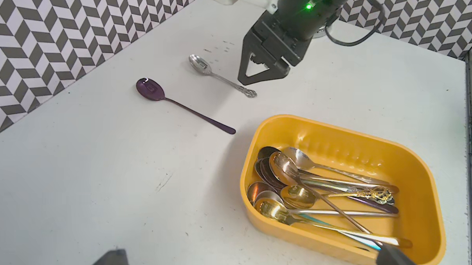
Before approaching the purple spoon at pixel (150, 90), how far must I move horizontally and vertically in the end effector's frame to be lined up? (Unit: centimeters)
left 15.9 / down 12.0
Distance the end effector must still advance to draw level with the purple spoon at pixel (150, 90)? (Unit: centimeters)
39.6
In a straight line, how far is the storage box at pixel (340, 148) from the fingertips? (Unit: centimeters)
36.6
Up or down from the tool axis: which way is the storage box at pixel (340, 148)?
down
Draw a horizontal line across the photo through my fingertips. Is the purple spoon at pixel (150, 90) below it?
no
